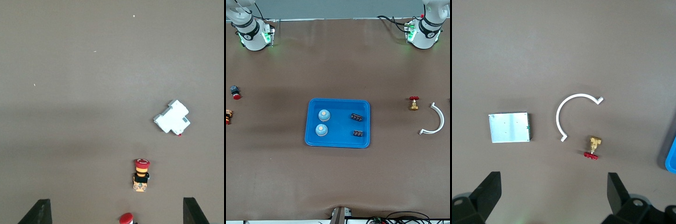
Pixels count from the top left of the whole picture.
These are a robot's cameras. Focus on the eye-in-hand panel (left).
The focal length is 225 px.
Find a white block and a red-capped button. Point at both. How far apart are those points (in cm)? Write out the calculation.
White block: at (172, 117), depth ≈ 54.5 cm
Red-capped button: at (141, 174), depth ≈ 56.4 cm
Offset across the image ≈ 16.1 cm
Depth offset = 56.4 - 54.5 = 1.9 cm
Straight-line distance = √(offset across the image² + depth offset²) = √(16.1² + 1.9²) = 16.2 cm
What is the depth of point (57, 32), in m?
0.533
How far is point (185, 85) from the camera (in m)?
0.574
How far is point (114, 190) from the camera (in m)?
0.592
